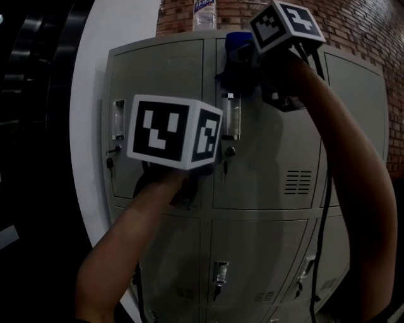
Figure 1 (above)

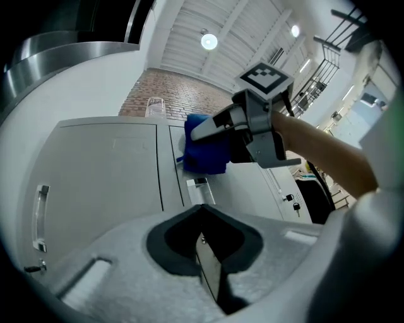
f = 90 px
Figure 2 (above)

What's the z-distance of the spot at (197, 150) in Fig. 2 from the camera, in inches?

6.7 inches

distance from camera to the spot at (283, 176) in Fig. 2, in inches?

13.7 inches

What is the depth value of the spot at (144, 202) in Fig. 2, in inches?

4.6 inches

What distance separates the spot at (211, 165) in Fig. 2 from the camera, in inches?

6.7 inches

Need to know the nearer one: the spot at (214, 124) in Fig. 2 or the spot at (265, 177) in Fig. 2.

the spot at (214, 124) in Fig. 2

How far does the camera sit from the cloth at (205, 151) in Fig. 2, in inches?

6.6 inches

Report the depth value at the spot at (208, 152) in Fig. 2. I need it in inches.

6.5 inches

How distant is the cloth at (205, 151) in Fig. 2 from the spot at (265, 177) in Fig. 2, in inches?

9.7 inches

